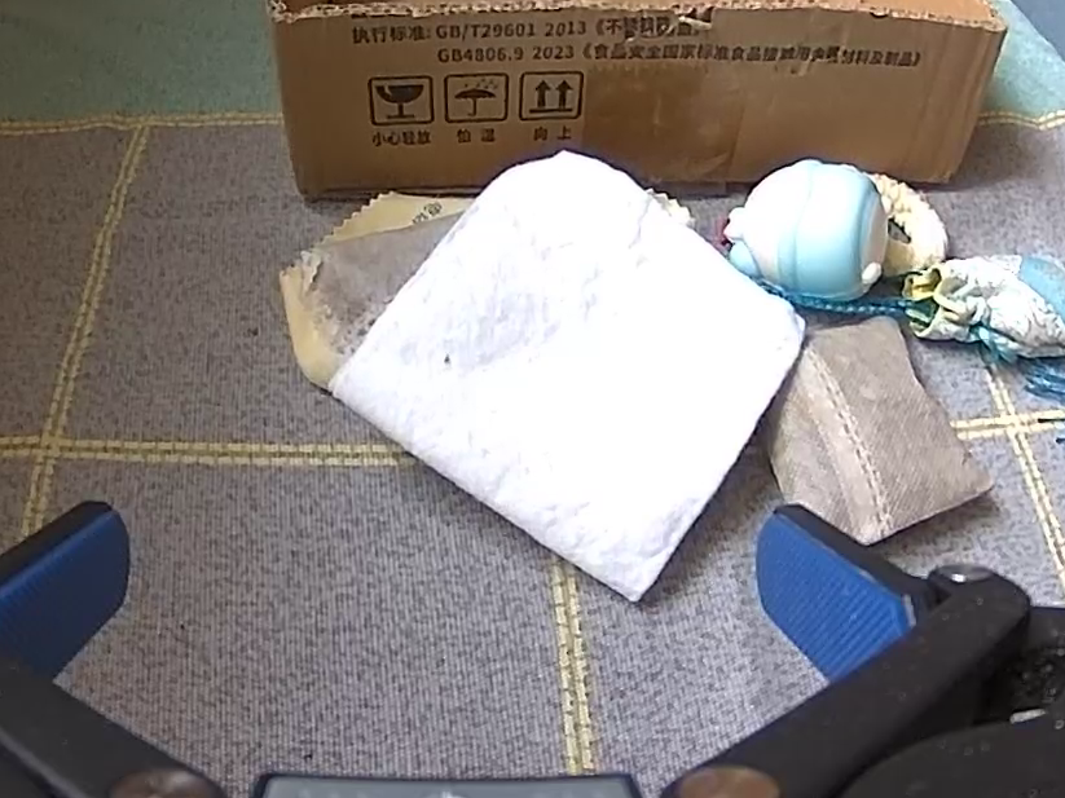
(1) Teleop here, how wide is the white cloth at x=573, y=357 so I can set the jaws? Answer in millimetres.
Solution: 101 mm
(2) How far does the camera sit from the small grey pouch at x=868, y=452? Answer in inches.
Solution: 9.8 in
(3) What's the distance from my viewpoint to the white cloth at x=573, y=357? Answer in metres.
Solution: 0.265 m
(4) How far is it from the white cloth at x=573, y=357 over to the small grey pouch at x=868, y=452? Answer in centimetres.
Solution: 8.9 cm
